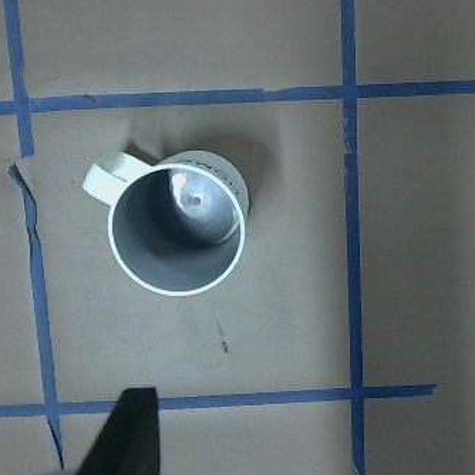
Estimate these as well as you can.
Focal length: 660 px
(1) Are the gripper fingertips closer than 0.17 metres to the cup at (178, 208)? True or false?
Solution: false
